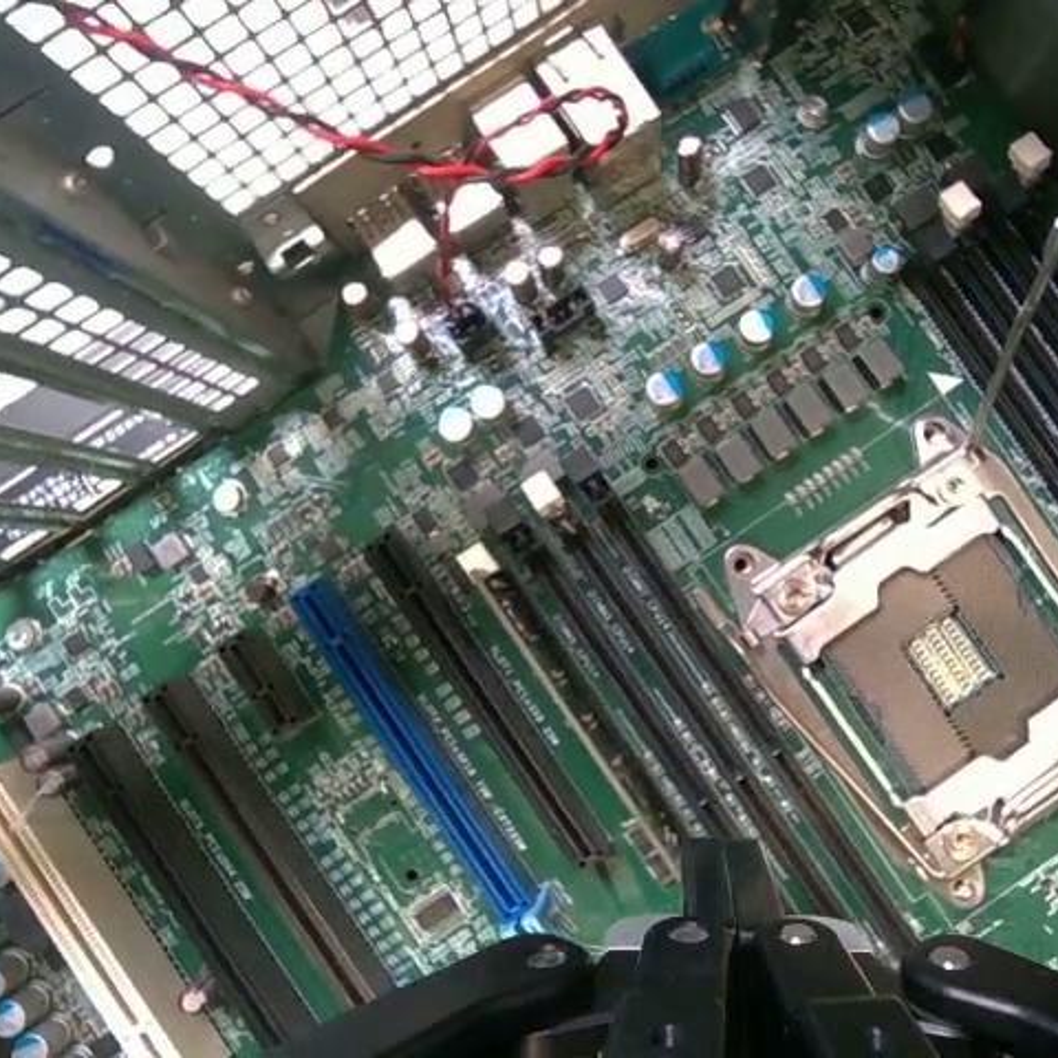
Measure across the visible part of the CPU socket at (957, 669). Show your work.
True size ~ 8.4 cm
Edge pixels: (851, 518), (1055, 808)
Size in the image = sqrt((1055 - 851)**2 + (808 - 518)**2) = 355 px
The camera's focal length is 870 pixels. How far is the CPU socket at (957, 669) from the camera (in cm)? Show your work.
Distance from the camera = focal length * true size / size in the image = 870 * 8.4 / 355 = 20.6 cm
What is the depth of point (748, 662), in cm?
21.0
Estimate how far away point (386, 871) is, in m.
0.207
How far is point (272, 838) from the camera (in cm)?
20.6
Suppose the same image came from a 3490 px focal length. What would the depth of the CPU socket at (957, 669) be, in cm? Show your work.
Distance from the camera = focal length * true size / size in the image = 3490 * 8.4 / 355 = 82.6 cm
